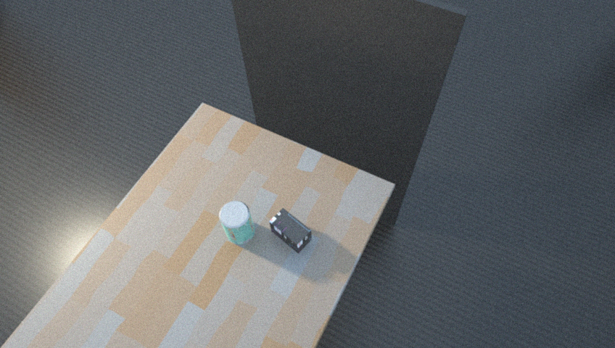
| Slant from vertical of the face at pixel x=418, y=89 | 0 degrees |
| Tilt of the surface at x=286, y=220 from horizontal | 0 degrees |
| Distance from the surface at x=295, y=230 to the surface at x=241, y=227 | 13.2 centimetres |
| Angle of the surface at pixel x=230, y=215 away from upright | 90 degrees |
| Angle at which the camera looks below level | 59 degrees |
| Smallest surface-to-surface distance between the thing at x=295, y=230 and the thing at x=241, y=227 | 4.2 centimetres |
